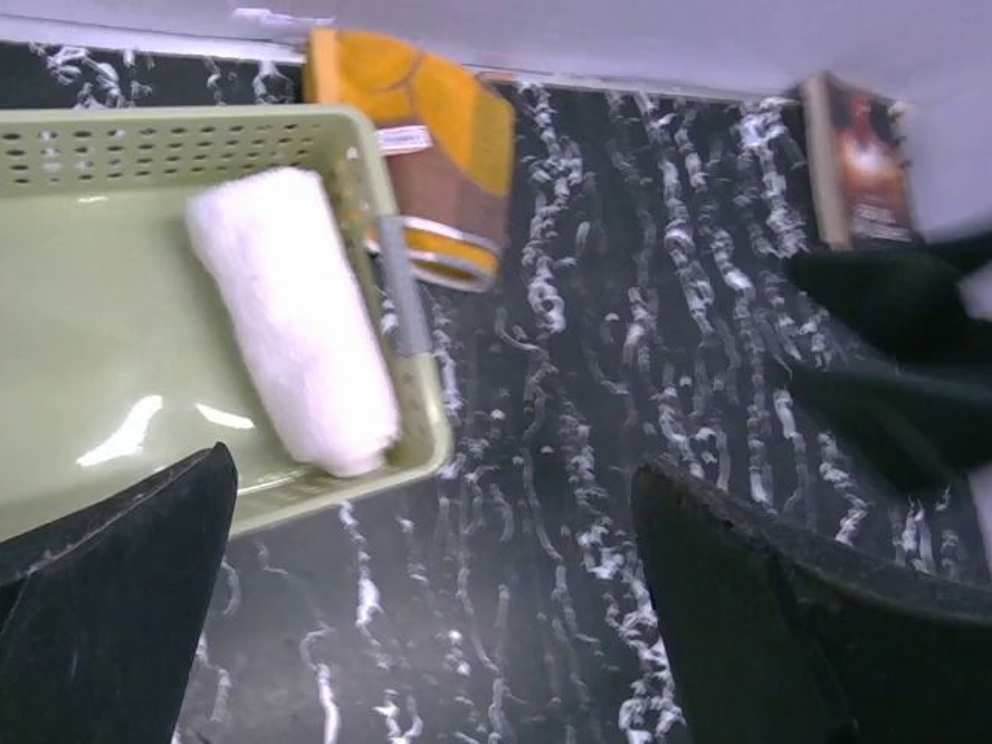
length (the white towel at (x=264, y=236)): 16.7 cm.
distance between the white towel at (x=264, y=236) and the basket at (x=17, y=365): 14.7 cm.
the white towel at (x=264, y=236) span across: 7.0 cm.
